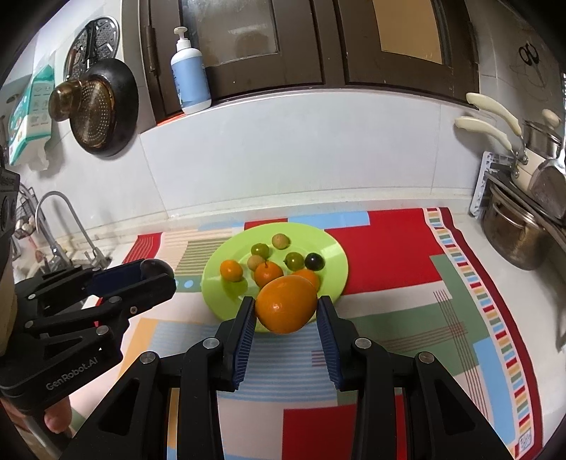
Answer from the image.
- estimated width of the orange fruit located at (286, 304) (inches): 1.3
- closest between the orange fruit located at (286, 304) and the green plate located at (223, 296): orange fruit
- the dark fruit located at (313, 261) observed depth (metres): 0.302
